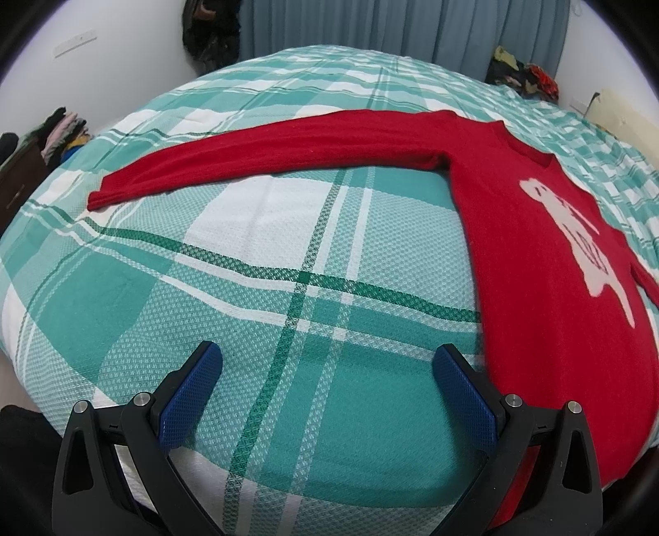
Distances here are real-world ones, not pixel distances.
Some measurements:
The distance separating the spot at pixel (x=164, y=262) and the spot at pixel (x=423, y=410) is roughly 5.5 inches.
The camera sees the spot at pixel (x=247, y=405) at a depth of 3.1 inches.
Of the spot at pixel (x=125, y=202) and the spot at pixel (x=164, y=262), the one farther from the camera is the spot at pixel (x=125, y=202).
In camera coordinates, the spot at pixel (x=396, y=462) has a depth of 2.7 inches.
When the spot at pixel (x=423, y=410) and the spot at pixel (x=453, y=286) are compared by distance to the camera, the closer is the spot at pixel (x=423, y=410).
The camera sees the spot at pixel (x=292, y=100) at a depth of 11.3 inches.
